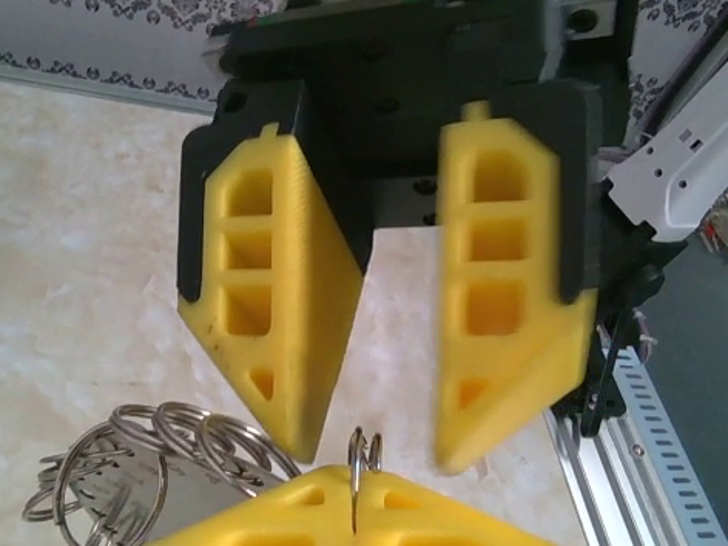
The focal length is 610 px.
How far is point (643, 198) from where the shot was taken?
450 millimetres

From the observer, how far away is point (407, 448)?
0.441 m

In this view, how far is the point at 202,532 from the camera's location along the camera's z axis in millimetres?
71

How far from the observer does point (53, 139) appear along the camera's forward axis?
530 mm

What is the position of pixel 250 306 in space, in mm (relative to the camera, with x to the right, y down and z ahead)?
(-23, 7, 125)

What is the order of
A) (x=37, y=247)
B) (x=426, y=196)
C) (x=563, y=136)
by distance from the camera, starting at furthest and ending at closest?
(x=37, y=247) > (x=426, y=196) > (x=563, y=136)

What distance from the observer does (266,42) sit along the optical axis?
13.2cm

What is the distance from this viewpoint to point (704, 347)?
2.037 ft

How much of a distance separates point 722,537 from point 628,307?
0.631 feet

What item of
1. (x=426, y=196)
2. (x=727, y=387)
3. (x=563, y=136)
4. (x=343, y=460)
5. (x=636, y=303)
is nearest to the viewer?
(x=563, y=136)

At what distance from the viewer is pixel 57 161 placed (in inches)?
20.27

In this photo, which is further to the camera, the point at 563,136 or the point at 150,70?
the point at 150,70

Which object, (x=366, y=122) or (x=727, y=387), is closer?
(x=366, y=122)

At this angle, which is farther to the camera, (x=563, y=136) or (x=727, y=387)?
(x=727, y=387)

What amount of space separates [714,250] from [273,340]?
0.775 m

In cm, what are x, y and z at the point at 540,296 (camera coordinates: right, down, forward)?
(3.0, 0.4, 10.3)

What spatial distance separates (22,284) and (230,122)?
14.69 inches

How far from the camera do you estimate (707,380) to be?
1.935 ft

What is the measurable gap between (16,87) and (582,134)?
599mm

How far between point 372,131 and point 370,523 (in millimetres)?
98

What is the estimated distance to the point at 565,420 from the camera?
0.504 m

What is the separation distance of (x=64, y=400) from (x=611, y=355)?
0.410m

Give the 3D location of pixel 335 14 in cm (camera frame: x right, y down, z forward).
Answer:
(-0.6, -5.5, 12.9)
